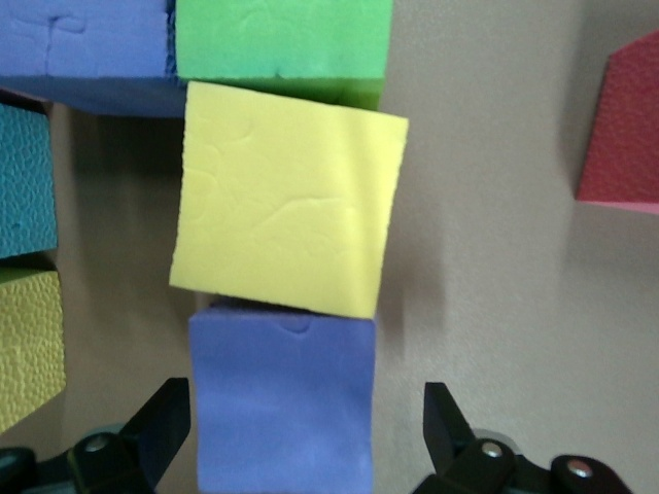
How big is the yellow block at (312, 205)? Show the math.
True span ≈ 5.9 cm
Edges: (183, 183), (388, 219)
Apparent span = √((388 - 183)² + (219 - 183)²) = 208 px
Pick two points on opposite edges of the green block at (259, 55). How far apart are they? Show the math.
True span ≈ 5.8 cm
Edges: (176, 55), (387, 55)
Apparent span = 387 - 176 = 211 px
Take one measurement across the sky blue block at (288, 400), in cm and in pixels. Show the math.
True span ≈ 5.5 cm
Edges: (197, 399), (371, 401)
Apparent span = √((371 - 197)² + (401 - 399)²) = 174 px
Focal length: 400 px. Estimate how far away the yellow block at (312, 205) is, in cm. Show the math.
Distance = focal length × true span / apparent span = 400 × 5.9 / 208 = 11.3 cm
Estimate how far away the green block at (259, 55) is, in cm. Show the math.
Distance = focal length × true span / apparent span = 400 × 5.8 / 211 = 11.0 cm
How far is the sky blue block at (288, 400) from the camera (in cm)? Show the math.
Distance = focal length × true span / apparent span = 400 × 5.5 / 174 = 12.6 cm
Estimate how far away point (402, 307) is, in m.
0.177
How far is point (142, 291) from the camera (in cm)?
18.2
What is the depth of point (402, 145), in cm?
11.0
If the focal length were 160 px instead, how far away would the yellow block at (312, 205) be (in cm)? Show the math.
Distance = focal length × true span / apparent span = 160 × 5.9 / 208 = 4.5 cm
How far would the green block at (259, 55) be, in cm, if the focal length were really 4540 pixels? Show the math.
Distance = focal length × true span / apparent span = 4540 × 5.8 / 211 = 124.8 cm
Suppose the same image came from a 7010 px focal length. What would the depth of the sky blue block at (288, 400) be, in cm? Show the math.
Distance = focal length × true span / apparent span = 7010 × 5.5 / 174 = 221.6 cm
